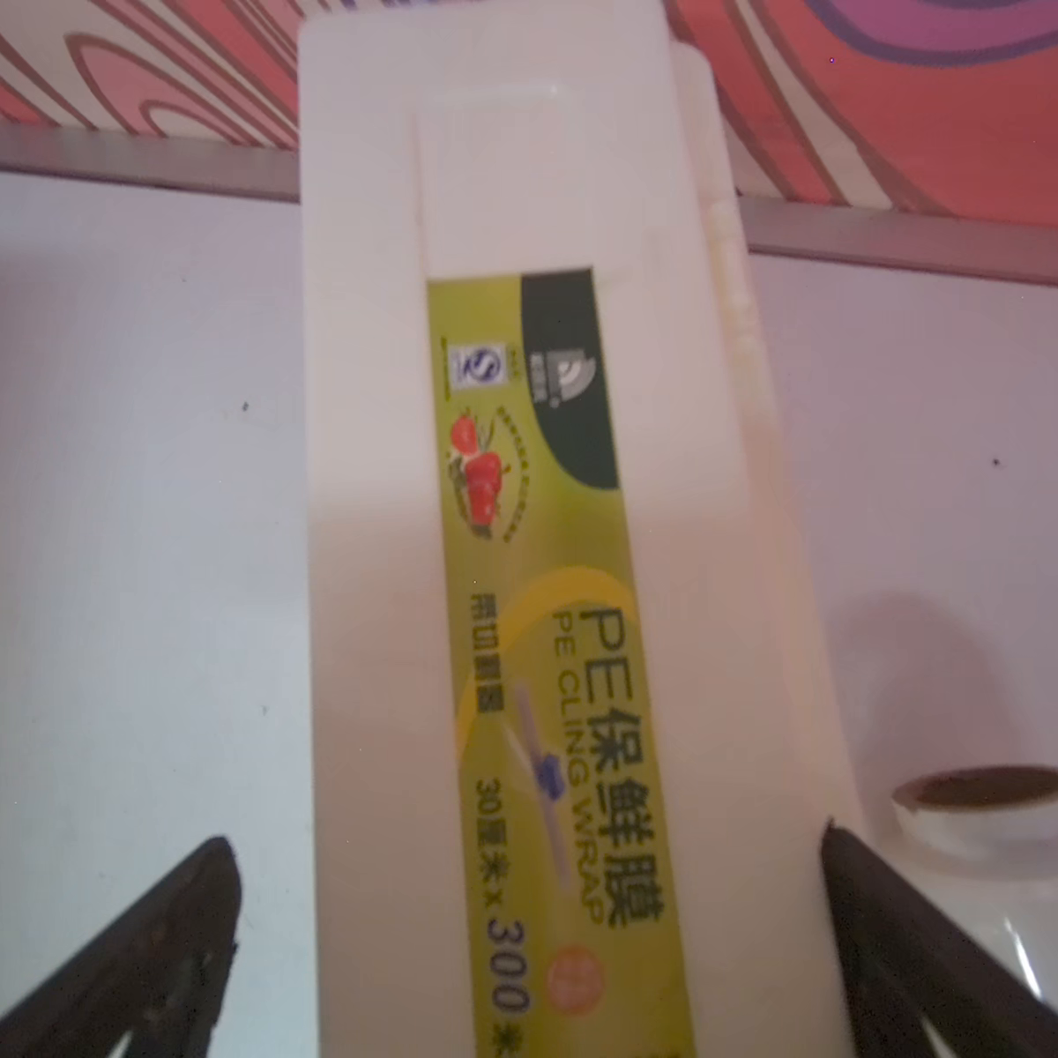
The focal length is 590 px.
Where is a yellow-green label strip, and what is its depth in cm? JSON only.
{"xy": [536, 643], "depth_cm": 9.1}
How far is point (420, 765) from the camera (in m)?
0.088
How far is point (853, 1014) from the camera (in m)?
0.088
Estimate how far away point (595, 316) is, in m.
0.103
